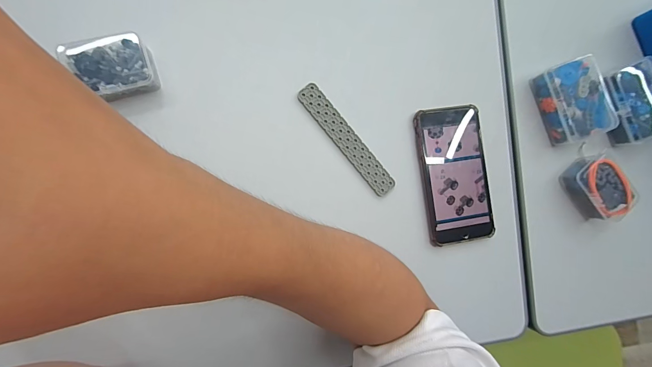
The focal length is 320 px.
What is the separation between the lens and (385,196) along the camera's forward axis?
0.374m

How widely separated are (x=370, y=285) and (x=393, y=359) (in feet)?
0.274

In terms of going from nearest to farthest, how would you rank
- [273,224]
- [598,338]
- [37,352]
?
1. [273,224]
2. [37,352]
3. [598,338]

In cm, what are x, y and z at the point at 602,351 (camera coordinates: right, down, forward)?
(59.7, 36.2, 69.8)

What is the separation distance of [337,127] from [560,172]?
291mm

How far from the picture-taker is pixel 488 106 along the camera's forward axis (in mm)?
389

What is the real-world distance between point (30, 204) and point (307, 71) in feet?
1.061

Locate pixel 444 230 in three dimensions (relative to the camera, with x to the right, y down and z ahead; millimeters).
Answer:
(137, 54, 374)

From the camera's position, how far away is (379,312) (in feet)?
0.719

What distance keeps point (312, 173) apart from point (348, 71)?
0.123 metres

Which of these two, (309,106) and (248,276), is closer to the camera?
(248,276)

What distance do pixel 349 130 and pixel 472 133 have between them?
147mm

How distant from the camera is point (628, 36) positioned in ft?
1.392

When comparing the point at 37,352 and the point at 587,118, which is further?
the point at 587,118

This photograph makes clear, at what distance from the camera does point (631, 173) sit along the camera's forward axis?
0.448m

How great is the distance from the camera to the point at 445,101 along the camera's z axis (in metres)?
0.377

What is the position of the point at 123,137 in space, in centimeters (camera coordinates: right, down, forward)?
(-5.3, -1.2, 8.5)

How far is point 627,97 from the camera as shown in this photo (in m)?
0.389

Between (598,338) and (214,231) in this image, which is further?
(598,338)

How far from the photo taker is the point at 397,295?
0.229 m

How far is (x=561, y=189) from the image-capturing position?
41.1 centimetres

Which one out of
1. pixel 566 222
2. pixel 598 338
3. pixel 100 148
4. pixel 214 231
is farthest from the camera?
pixel 598 338

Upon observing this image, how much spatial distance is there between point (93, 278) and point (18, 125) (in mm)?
36
